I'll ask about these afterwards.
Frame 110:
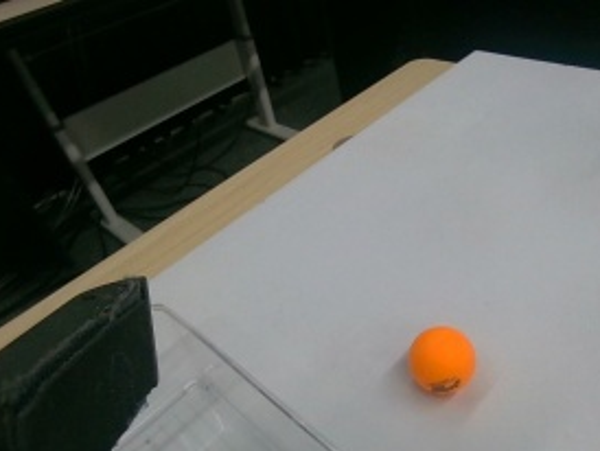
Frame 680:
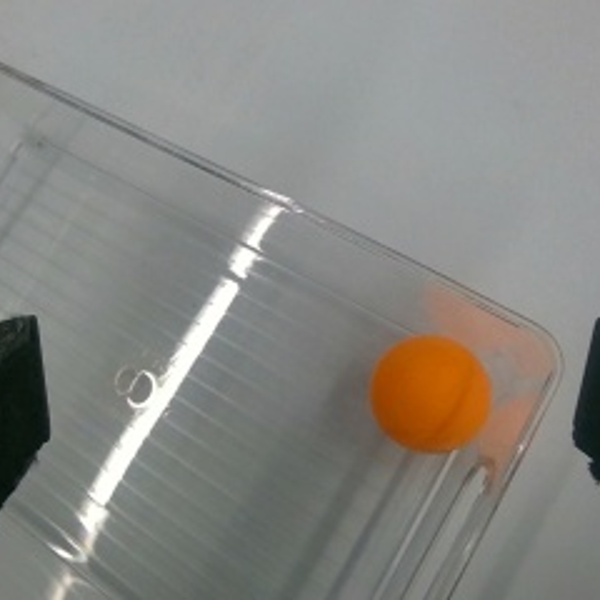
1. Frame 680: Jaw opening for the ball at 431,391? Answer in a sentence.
Side to side, the width of the ball at 431,391 is about 4.0 cm.
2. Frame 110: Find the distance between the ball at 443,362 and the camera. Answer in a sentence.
Seen from the camera, the ball at 443,362 lies at a depth of 27.7 cm.
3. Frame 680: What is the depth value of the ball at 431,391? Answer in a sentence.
Seen from the camera, the ball at 431,391 lies at a depth of 17.6 cm.
